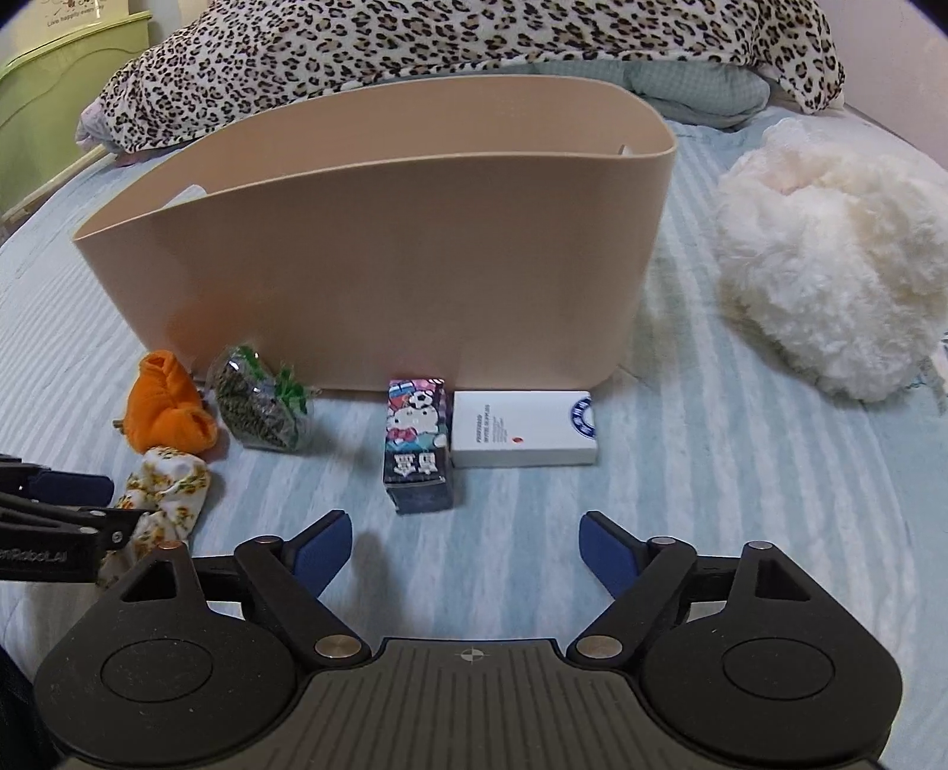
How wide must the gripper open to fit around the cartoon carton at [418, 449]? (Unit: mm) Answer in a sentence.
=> For the cartoon carton at [418, 449], the width is 24 millimeters.
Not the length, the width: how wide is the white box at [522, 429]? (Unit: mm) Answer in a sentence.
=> Side to side, the width of the white box at [522, 429] is about 32 millimeters.
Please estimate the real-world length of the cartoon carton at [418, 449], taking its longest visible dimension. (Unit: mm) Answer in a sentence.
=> The true length of the cartoon carton at [418, 449], not its pixel size, is 55 millimeters.
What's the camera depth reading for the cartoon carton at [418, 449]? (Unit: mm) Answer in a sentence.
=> From the lens, the cartoon carton at [418, 449] is about 164 millimeters away.
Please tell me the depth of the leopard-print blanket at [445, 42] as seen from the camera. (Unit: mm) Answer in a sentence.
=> The leopard-print blanket at [445, 42] sits 472 millimeters from the camera.
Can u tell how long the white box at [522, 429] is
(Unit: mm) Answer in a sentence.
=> The overall length of the white box at [522, 429] works out to 58 millimeters.
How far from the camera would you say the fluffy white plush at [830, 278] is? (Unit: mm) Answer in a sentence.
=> The camera depth at the fluffy white plush at [830, 278] is 158 millimeters.
